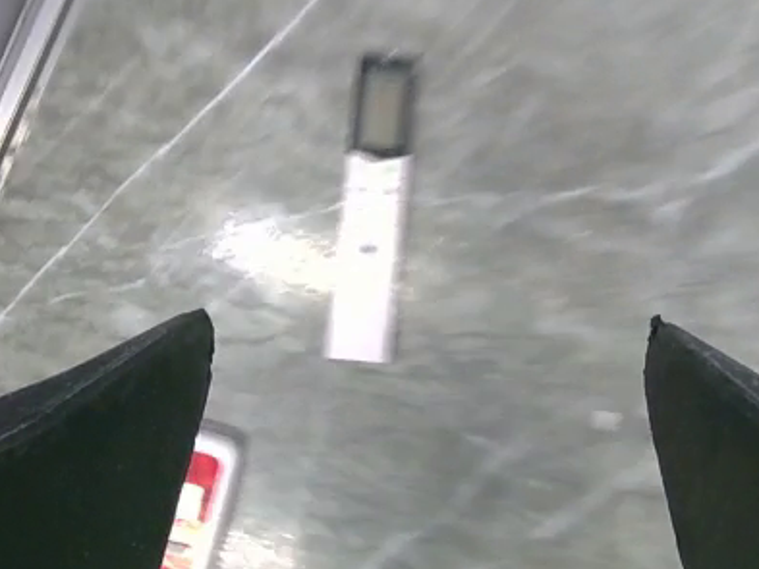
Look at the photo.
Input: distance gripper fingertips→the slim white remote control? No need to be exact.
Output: 220 millimetres.
